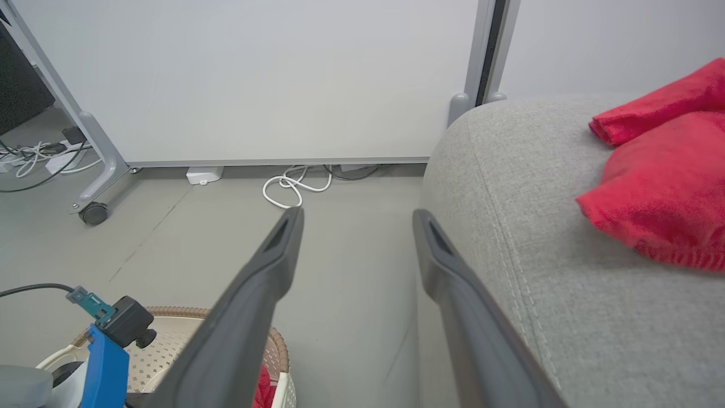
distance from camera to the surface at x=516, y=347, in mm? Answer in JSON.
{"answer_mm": 57}
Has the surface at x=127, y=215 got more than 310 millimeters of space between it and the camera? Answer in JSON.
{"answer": true}
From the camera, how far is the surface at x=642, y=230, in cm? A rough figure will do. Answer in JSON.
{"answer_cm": 11}
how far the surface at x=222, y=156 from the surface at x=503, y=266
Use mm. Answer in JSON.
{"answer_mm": 766}
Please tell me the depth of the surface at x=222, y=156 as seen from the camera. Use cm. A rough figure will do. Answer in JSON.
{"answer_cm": 75}
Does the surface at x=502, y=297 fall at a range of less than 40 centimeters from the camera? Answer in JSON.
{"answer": true}
